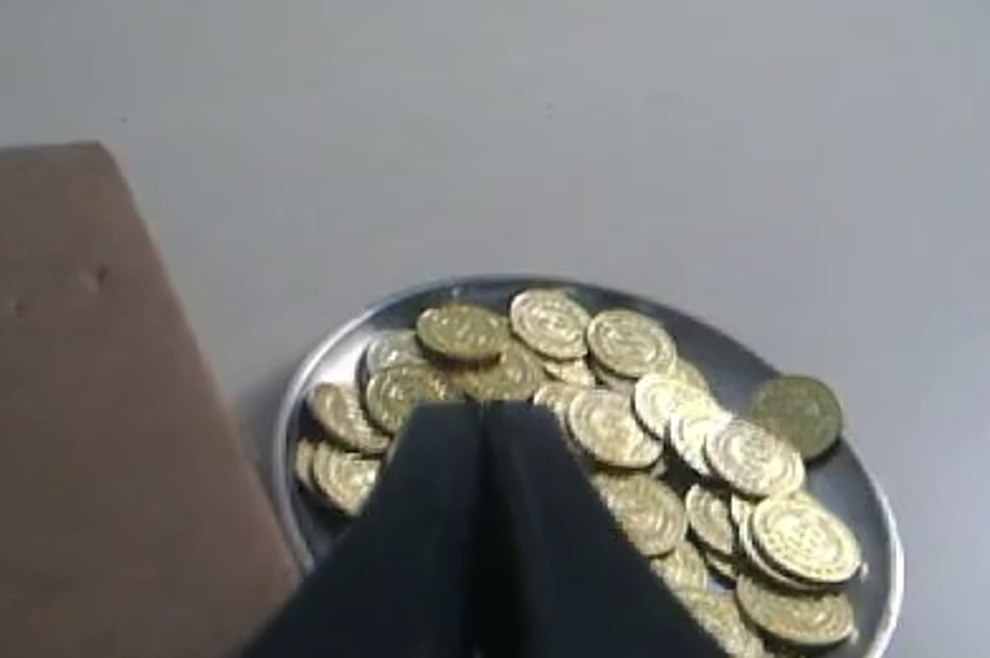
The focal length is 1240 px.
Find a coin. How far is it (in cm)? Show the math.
Location: (545, 317)
Opposite edges: (512, 323), (586, 323)
Span in the image = 586 - 512 = 74 px
True span ≈ 3.0 cm
Distance = focal length × true span / span in the image = 1240 × 3.0 / 74 = 50.3 cm
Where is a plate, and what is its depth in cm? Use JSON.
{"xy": [836, 477], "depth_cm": 43.5}
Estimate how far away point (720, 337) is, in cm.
48.4
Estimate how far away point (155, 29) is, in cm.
65.3
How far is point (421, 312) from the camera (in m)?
0.464
